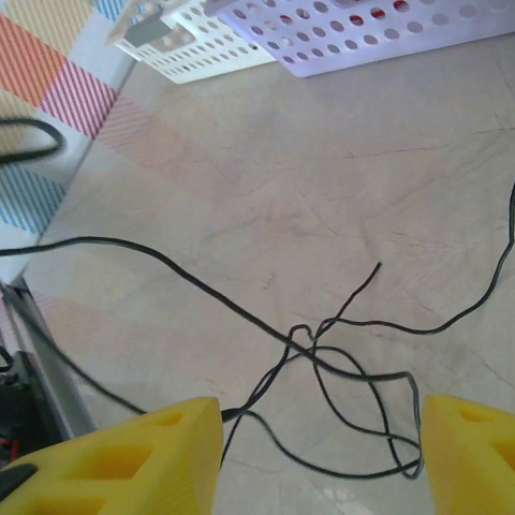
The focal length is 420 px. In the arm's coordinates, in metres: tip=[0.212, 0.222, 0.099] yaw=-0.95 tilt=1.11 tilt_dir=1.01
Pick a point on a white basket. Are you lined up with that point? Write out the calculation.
White basket: at (201, 48)
Going straight down, the gripper lands at: (466, 448)
Error right in the picture ≈ -0.160 m
Error up in the picture ≈ 0.331 m
Picture right, in the arm's axes = (cos(yaw), sin(yaw)) = (cos(-0.95), sin(-0.95)) = (0.582, -0.813)
Picture up, in the arm's axes = (-sin(yaw), cos(yaw)) = (0.813, 0.582)
Move = error right · picture right + error up · picture up = -0.160 · (0.582, -0.813) + 0.331 · (0.813, 0.582) = (0.176, 0.323) m
Target = tip + move = (0.212, 0.222) + (0.176, 0.323) = (0.388, 0.545) m
Distance to move = √(0.176² + 0.323²) = 0.368 m
Lined up (within 0.02 m)? 0.368 ≥ 0.02, so no
